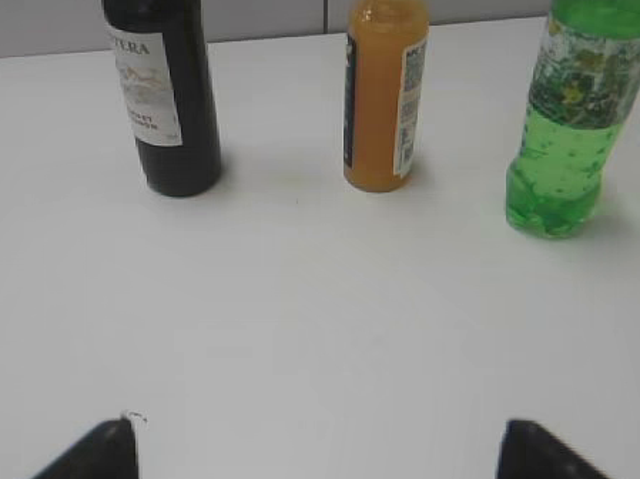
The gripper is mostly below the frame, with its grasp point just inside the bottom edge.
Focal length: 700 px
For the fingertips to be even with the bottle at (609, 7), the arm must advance 26.9 centimetres.
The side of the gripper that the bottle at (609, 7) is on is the right.
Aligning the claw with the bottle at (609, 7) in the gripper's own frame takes 14.6 centimetres right and 7.9 centimetres up.
